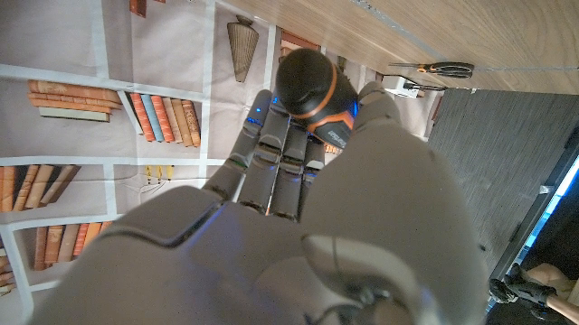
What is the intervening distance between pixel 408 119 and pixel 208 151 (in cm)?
83.9

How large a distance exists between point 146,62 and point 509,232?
7.384ft

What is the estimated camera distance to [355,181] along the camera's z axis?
6.1 cm

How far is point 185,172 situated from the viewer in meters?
0.537

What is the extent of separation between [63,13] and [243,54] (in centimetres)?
31.7

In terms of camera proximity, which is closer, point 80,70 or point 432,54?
point 80,70

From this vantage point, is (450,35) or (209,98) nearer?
(450,35)

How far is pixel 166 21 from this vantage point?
41.7 cm

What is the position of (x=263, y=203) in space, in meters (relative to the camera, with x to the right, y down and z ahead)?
(-0.016, 0.017, 0.107)

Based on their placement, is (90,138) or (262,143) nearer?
(262,143)

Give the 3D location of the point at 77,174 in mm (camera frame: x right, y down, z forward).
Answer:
(-477, 11, 444)

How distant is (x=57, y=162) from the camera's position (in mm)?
422

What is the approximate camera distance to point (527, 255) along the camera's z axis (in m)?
1.411

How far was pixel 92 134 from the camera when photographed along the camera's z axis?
0.430m

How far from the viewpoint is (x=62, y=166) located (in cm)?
42.8

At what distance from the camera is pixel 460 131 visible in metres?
1.655

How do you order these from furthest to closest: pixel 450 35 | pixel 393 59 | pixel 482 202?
pixel 482 202, pixel 393 59, pixel 450 35

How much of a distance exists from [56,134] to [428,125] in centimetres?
126.0

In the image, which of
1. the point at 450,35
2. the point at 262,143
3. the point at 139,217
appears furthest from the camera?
the point at 450,35

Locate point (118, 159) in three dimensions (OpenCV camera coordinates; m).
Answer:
(-0.405, -0.022, 0.465)

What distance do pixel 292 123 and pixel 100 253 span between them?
10.8cm

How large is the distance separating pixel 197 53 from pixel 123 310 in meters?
0.528

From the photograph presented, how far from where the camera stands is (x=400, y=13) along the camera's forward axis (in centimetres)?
32.7
